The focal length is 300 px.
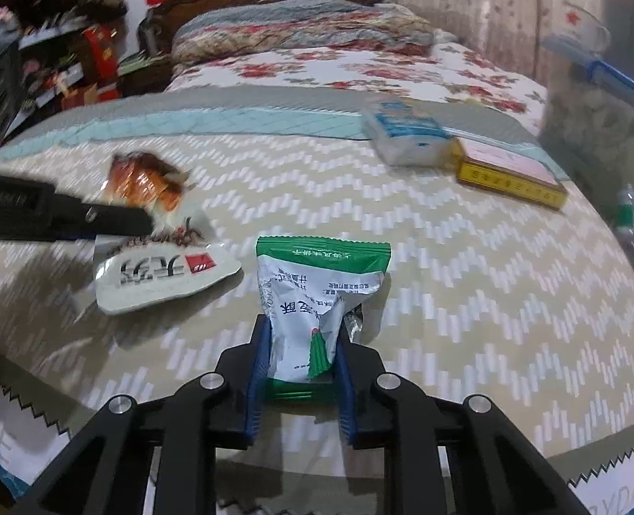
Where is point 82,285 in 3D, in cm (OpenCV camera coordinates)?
(-14.6, 1.8, 14.6)

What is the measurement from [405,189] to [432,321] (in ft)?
0.381

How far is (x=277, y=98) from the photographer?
387mm

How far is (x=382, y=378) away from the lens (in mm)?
77

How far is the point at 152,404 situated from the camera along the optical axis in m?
0.067

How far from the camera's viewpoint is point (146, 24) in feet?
4.587

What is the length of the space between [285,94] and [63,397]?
0.449m

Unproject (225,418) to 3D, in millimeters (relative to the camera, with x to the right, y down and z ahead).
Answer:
(-22, 40, 65)

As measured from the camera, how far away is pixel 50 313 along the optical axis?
130 mm

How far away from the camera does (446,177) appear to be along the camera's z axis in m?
0.241

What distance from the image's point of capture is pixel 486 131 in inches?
13.70

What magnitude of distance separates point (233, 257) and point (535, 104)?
3.673ft

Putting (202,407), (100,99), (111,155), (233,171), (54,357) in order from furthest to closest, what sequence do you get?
(100,99) > (111,155) > (233,171) > (54,357) > (202,407)

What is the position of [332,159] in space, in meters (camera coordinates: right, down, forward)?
(0.014, -0.084, 0.251)

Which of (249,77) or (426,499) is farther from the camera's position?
(249,77)

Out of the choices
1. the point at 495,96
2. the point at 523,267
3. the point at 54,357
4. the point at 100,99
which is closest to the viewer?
the point at 54,357

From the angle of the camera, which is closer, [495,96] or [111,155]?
[111,155]

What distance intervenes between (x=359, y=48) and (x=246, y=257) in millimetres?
1431

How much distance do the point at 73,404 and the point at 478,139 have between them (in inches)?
17.82

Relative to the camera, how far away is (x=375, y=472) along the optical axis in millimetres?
95

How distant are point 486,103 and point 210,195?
79.4cm

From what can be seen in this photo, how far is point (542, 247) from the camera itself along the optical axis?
0.186m
